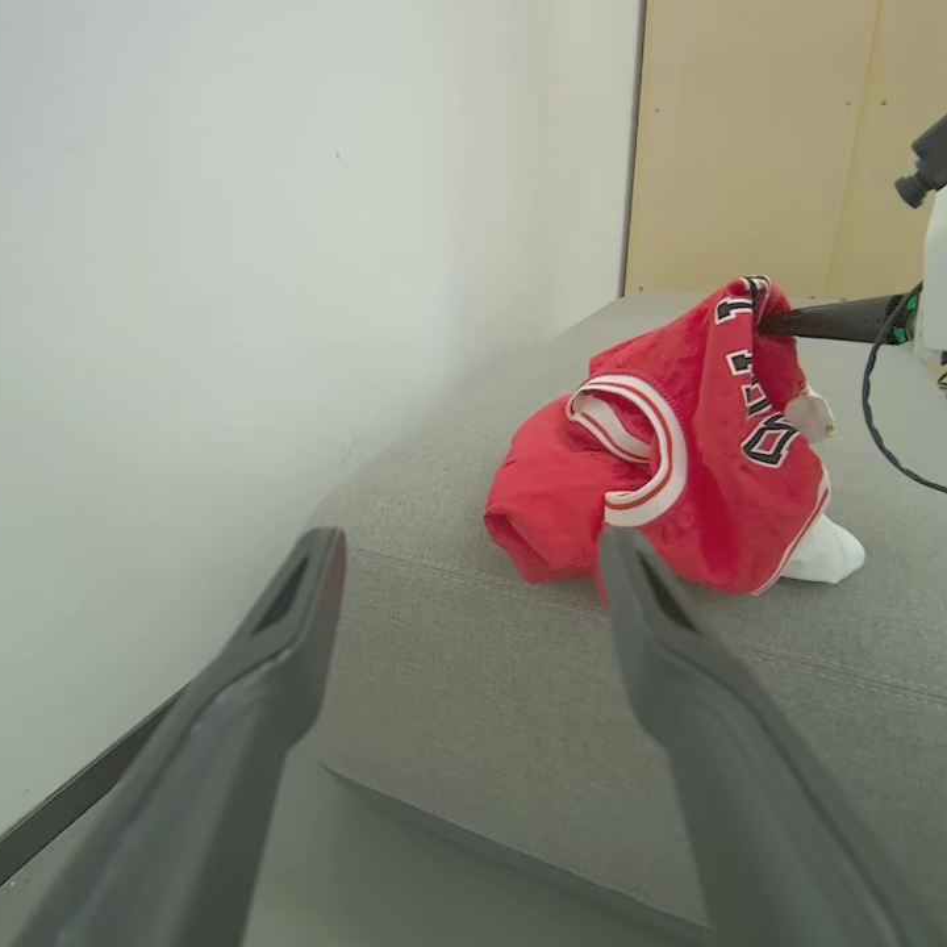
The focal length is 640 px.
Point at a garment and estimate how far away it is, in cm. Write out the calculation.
Location: (670, 451)
Opposite edges: (487, 503), (829, 419)
Size in the image = √((829 − 487)² + (503 − 419)²) = 352 px
Actual size ≈ 20.4 cm
Depth = focal length × actual size ÷ size in the image = 640 × 20.4 ÷ 352 = 37.1 cm
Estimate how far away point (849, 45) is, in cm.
162.2
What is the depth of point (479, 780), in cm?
47.6
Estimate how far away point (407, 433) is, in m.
1.044
